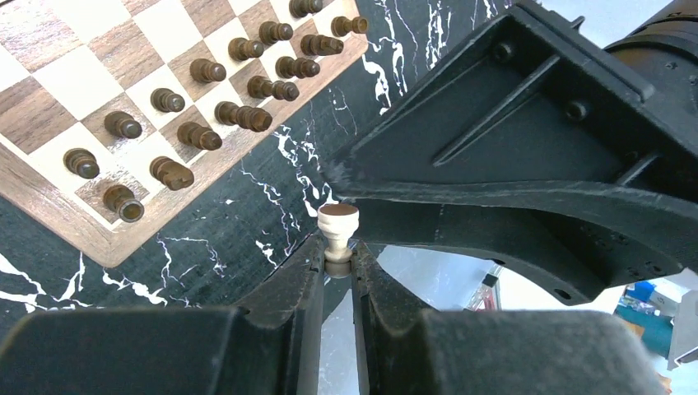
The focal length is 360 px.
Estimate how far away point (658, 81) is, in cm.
12.5
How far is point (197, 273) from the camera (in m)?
0.310
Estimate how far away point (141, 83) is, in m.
0.217
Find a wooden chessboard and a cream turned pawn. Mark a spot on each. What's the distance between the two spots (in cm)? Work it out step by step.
Wooden chessboard: pixel (90, 51), depth ≈ 19.6 cm
Cream turned pawn: pixel (337, 216), depth ≈ 13.1 cm
Difference across the image ≈ 16.5 cm
Depth difference = 19.6 - 13.1 = 6.5 cm
Distance = √(difference across the image² + depth difference²) = √(16.5² + 6.5²) = 17.7 cm
